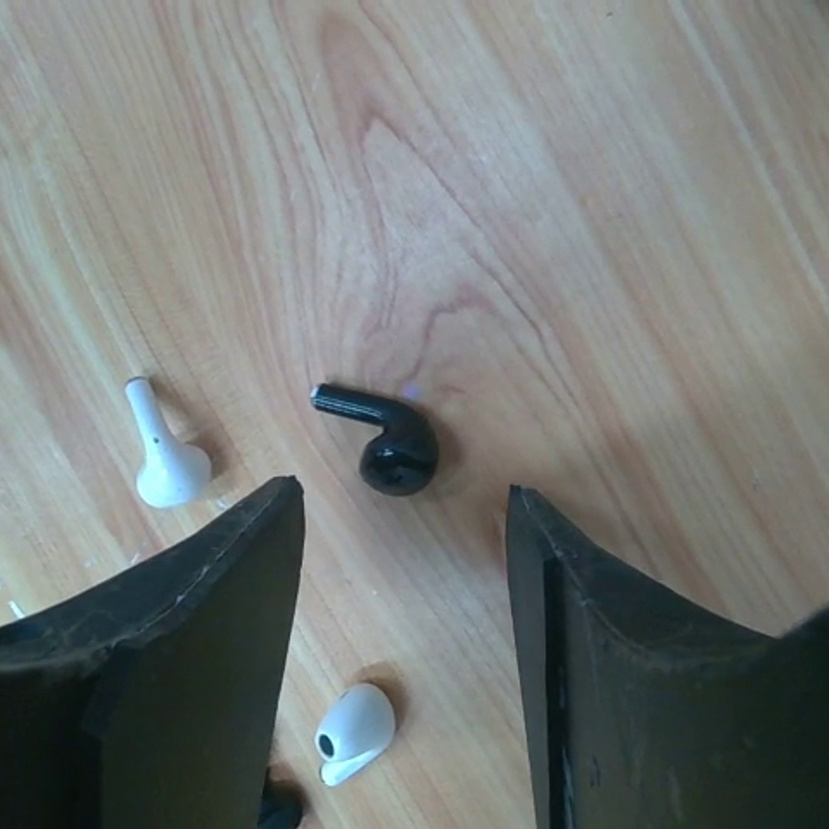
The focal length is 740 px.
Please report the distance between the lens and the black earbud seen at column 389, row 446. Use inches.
5.9 inches

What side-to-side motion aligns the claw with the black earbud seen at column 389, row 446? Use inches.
left 0.1 inches

